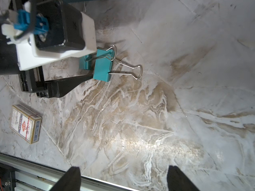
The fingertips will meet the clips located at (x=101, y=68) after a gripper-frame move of 0.04 m to the left, 0.03 m up and 0.16 m forward.
